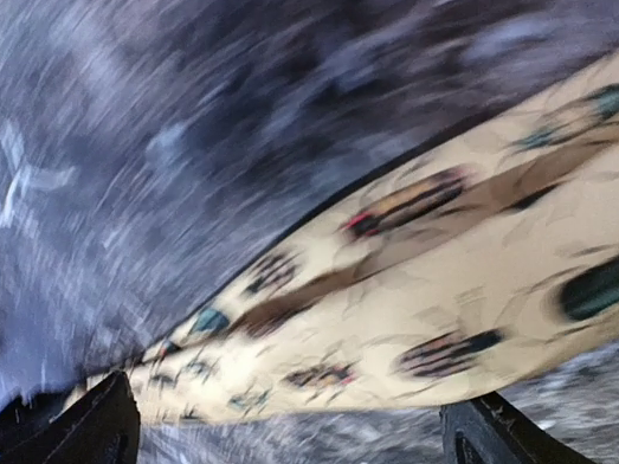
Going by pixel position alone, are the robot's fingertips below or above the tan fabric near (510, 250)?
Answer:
below
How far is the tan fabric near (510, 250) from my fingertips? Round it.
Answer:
roughly 6cm
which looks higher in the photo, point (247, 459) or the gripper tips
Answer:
the gripper tips
